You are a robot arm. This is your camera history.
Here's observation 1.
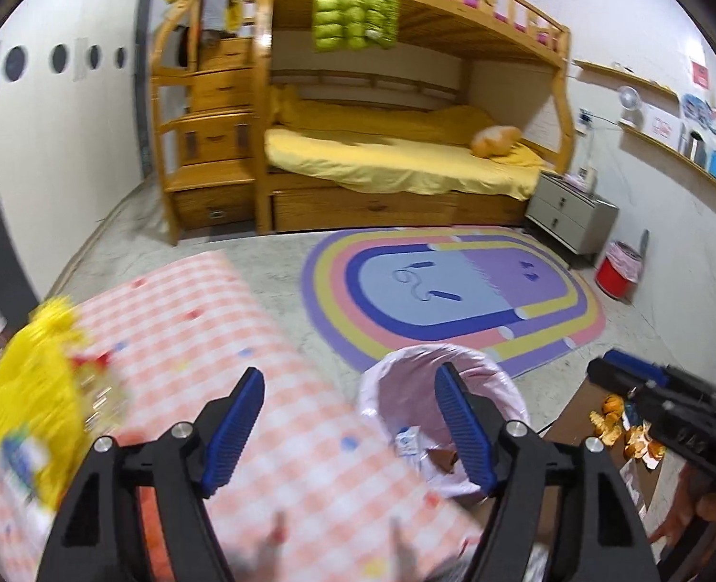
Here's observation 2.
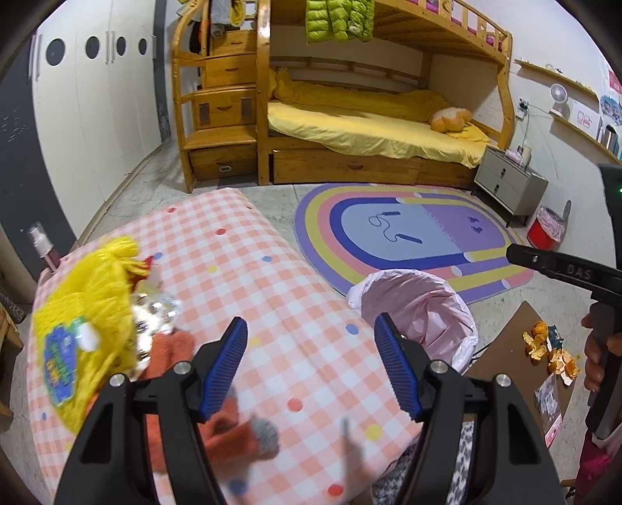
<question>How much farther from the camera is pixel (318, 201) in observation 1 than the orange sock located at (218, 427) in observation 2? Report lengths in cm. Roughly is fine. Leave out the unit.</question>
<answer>113</answer>
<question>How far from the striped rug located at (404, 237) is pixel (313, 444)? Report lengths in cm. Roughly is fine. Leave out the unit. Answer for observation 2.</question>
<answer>102</answer>
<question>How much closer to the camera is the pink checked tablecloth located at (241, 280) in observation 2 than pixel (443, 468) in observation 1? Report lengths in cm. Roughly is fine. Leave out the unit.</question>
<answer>15</answer>
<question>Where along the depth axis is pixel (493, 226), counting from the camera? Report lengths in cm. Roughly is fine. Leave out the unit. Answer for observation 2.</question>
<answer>122</answer>
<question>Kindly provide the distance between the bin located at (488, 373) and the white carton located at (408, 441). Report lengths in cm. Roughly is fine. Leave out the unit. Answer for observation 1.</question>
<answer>21</answer>
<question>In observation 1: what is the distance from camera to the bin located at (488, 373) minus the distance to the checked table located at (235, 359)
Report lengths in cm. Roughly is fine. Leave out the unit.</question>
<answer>20</answer>
